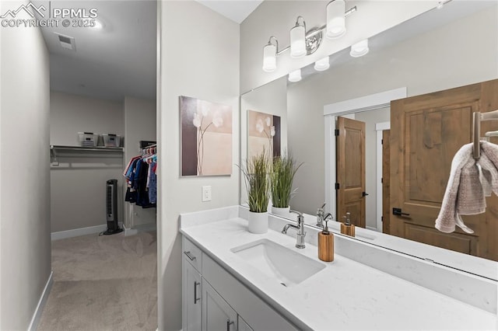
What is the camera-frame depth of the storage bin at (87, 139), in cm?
372.3
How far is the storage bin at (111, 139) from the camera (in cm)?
393.0
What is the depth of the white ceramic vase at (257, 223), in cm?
145.9
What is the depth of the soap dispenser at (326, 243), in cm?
103.6
